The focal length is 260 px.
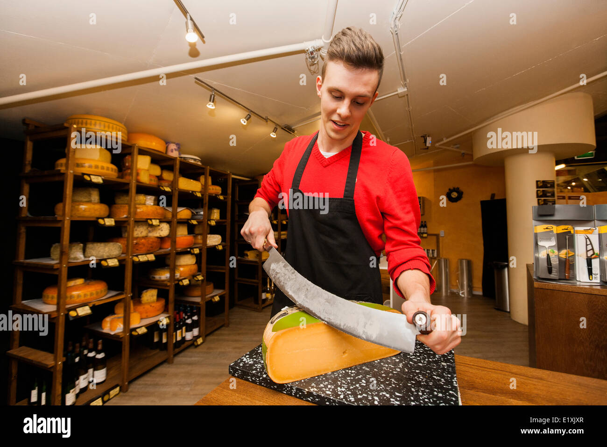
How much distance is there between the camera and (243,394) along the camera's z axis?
728 mm

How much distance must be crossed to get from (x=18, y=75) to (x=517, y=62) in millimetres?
4170

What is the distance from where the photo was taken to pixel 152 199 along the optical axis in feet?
9.78

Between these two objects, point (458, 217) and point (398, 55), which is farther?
point (458, 217)

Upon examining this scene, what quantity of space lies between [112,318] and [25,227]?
112 centimetres

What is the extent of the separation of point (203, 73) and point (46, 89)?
1150 millimetres

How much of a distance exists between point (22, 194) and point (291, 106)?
104 inches

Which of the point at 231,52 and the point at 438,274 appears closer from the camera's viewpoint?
the point at 231,52

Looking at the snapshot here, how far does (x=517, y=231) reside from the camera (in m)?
4.16

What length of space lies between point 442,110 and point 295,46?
256cm

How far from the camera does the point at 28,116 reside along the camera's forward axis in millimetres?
2271

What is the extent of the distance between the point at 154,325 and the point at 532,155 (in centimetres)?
606

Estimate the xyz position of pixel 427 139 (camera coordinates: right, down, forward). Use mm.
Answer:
(2087, -1424, 4332)

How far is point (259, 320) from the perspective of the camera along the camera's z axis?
4.58 m

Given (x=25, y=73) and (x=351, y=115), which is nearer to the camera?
(x=351, y=115)

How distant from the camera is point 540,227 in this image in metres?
2.09

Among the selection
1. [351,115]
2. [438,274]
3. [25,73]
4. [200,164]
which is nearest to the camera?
[351,115]

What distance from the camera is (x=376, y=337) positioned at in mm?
682

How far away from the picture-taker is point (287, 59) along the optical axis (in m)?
2.08

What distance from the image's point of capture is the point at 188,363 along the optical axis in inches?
124

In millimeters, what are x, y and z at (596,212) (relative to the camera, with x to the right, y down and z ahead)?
(2158, -81, 1892)

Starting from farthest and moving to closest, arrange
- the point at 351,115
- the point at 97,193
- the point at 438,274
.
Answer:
the point at 438,274 → the point at 97,193 → the point at 351,115

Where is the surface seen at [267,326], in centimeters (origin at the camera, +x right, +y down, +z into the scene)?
(-13, 36, 90)
